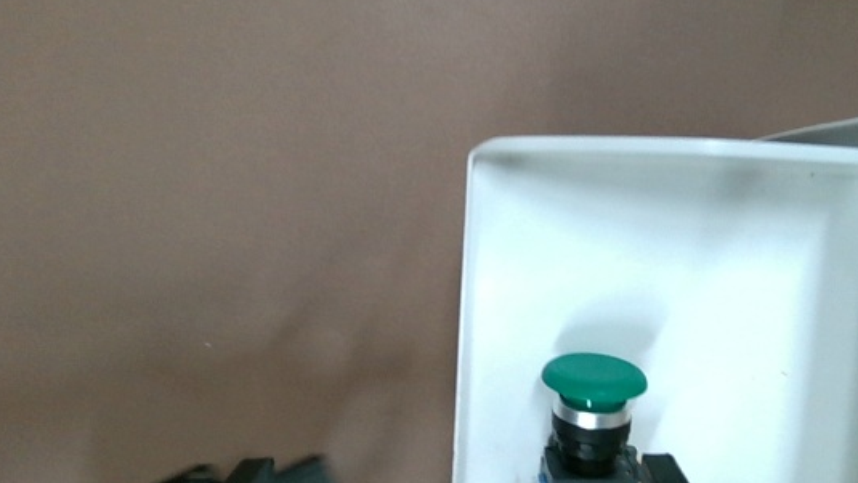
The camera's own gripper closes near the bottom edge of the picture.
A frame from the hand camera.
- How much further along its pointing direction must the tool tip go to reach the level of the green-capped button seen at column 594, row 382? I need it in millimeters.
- 56 millimeters.
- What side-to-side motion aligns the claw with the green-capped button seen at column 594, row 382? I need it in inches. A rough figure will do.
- 2 inches right.
